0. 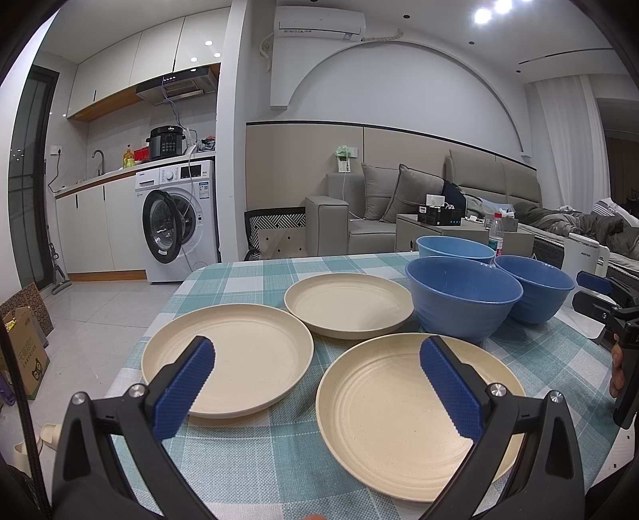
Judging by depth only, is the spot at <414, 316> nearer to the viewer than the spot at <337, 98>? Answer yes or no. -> Yes.
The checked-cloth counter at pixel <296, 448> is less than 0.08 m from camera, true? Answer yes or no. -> No.
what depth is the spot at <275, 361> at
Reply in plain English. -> The spot at <275, 361> is at a depth of 0.259 m.
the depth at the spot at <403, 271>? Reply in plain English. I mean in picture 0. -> Seen from the camera, the spot at <403, 271> lies at a depth of 0.546 m.
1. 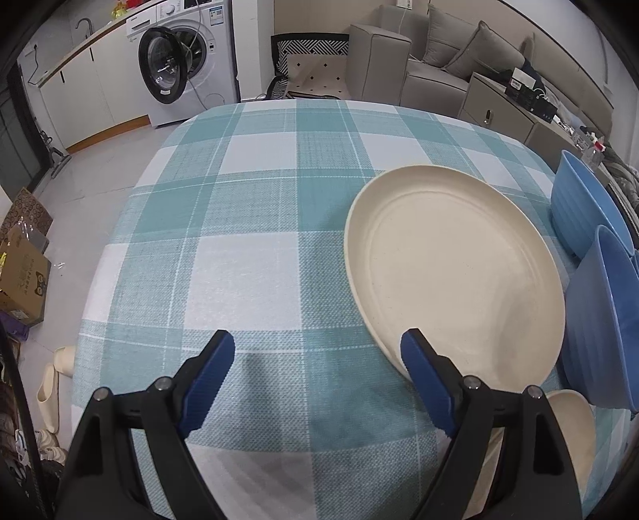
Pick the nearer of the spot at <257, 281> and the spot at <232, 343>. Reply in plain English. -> Of the two, the spot at <257, 281> and the spot at <232, 343>, the one nearest the camera is the spot at <232, 343>.
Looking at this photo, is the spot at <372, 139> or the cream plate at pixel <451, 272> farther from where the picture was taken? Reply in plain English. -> Comparing the cream plate at pixel <451, 272> and the spot at <372, 139>, the more distant object is the spot at <372, 139>.
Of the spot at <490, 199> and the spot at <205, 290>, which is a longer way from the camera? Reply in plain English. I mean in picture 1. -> As for the spot at <490, 199> and the spot at <205, 290>, the farther away is the spot at <490, 199>.
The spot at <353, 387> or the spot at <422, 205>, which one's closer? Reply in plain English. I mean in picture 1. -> The spot at <422, 205> and the spot at <353, 387> differ in depth, and the closer of them is the spot at <353, 387>.
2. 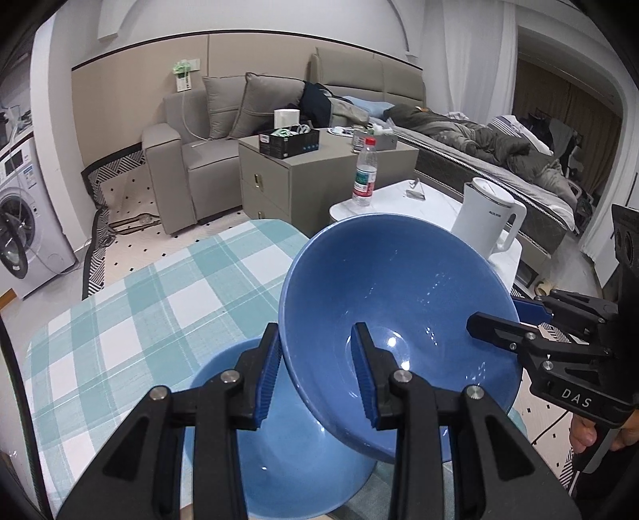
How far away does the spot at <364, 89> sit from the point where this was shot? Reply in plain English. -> The estimated depth of the spot at <364, 89> from the camera is 1.954 m.
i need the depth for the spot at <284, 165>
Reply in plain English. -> The spot at <284, 165> has a depth from the camera of 0.702 m.
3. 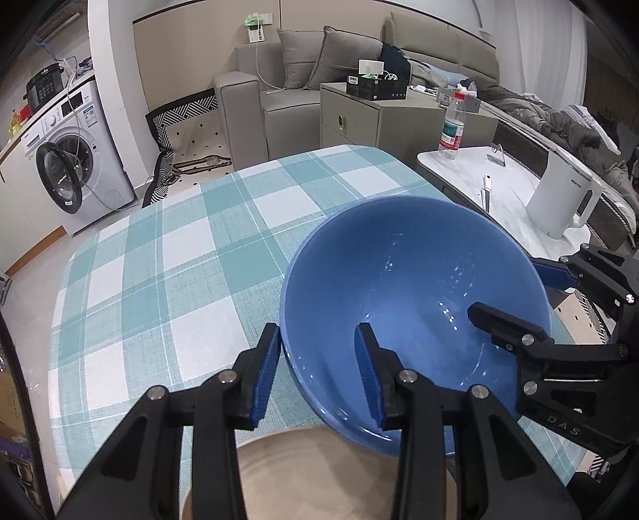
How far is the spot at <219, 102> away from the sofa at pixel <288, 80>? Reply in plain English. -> As the crow flies, the spot at <219, 102> to the sofa at pixel <288, 80> is 0.601 m.
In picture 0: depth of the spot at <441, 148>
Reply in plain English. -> In camera coordinates, the spot at <441, 148> has a depth of 2.064 m.
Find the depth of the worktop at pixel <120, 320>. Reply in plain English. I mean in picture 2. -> The distance from the camera to the worktop at pixel <120, 320> is 0.306 m.
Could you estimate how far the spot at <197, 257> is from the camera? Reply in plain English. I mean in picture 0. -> The distance between the camera and the spot at <197, 257> comes out to 1.550 m.
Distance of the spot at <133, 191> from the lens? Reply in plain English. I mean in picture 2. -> The spot at <133, 191> is at a depth of 1.421 m.
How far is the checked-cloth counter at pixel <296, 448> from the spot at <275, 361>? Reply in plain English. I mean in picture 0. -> A straight line from the checked-cloth counter at pixel <296, 448> to the spot at <275, 361> would be 0.114 m long.
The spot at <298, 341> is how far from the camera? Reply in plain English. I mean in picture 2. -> The distance from the camera to the spot at <298, 341> is 0.129 m.
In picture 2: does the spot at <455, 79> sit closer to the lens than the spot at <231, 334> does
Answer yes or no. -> No.
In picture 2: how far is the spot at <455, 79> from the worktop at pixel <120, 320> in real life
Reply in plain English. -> The segment joining the worktop at pixel <120, 320> and the spot at <455, 79> has a length of 3.555 m.
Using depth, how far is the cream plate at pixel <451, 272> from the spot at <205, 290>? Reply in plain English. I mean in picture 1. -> Measured point to point, the cream plate at pixel <451, 272> and the spot at <205, 290> are 0.175 m apart.
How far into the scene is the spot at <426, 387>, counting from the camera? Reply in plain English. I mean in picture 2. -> Relative to the camera, the spot at <426, 387> sits at a depth of 0.073 m.
